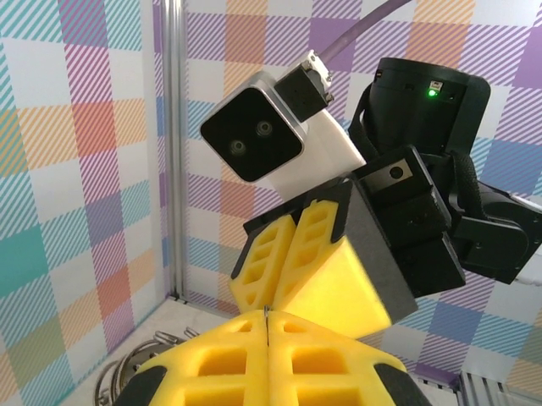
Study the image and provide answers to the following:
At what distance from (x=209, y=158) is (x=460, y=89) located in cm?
64.3

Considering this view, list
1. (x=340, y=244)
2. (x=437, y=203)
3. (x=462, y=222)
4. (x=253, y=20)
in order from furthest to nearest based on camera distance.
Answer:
(x=253, y=20) > (x=462, y=222) > (x=437, y=203) > (x=340, y=244)

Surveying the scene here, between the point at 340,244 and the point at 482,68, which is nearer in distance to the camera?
the point at 340,244

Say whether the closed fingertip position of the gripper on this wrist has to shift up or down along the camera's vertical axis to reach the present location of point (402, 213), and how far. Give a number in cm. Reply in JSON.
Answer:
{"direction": "up", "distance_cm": 3.1}

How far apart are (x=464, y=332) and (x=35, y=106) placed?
35.48 inches

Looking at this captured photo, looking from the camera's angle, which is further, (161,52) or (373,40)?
(161,52)

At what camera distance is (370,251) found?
12.0 cm

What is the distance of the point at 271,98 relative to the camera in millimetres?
154

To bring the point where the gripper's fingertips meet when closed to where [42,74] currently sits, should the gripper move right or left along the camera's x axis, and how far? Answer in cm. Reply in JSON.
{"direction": "left", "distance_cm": 32.2}

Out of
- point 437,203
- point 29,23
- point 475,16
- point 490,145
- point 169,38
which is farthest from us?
point 169,38

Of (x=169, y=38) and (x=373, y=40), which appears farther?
(x=169, y=38)

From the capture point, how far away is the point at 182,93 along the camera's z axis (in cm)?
74.6

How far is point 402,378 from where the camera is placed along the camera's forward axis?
5.8 centimetres

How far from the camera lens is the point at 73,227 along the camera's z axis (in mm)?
579

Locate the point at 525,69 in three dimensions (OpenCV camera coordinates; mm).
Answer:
(417, -216, 530)

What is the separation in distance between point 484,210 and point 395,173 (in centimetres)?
10.3

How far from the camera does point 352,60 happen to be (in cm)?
61.1

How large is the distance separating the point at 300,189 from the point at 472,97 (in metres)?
0.122

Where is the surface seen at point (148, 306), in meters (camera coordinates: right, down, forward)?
(-0.302, 0.264, 0.850)

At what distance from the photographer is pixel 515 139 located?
0.566 m

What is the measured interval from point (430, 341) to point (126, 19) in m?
0.912

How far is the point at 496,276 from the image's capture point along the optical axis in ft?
0.731

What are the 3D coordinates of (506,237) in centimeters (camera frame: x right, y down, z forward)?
(15.2, 2.1, 20.8)

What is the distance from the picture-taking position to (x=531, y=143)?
1.841ft

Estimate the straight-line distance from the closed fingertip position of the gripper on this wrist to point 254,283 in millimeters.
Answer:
35

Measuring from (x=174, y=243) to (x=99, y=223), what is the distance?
0.265 m

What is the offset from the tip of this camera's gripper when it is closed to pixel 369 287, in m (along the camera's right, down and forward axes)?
(0.033, -0.008, 0.017)
